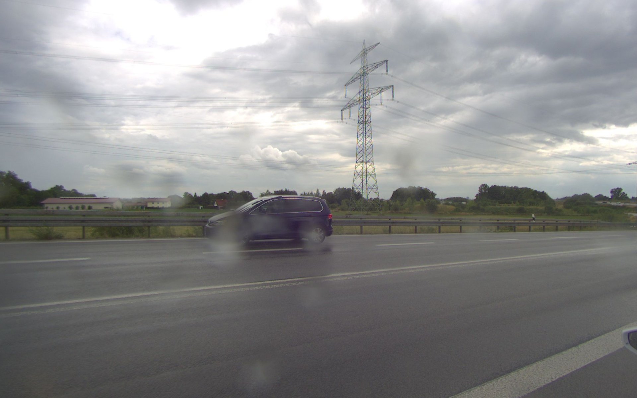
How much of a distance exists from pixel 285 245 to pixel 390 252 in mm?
3298

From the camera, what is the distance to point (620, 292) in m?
5.57

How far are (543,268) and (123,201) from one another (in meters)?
43.0

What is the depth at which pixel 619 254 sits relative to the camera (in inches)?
393

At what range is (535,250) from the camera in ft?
34.7

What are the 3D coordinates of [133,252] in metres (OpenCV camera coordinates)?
(-4.66, 1.21, 8.11)

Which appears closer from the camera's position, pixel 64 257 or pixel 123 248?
pixel 64 257

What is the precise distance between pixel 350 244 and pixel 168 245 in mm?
5672

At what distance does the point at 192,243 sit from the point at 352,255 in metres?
5.04

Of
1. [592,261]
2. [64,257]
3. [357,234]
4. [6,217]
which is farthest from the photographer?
[357,234]

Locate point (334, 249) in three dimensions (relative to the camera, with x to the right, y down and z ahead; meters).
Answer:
(0.42, 1.38, 9.79)

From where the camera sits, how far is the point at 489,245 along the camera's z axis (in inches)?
466

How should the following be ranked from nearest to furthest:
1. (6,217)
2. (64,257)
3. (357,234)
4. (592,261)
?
(64,257) < (592,261) < (6,217) < (357,234)

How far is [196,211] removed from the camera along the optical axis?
13176 mm

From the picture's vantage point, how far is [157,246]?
9223 millimetres

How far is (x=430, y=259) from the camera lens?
8347 mm

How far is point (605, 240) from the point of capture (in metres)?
14.4

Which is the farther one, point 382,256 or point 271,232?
point 271,232

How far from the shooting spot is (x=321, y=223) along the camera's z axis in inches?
460

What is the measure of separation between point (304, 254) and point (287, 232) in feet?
8.48

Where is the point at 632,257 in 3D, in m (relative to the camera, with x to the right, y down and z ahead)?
(9.05, 1.56, 9.50)

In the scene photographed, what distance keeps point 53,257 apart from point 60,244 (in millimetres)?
2057
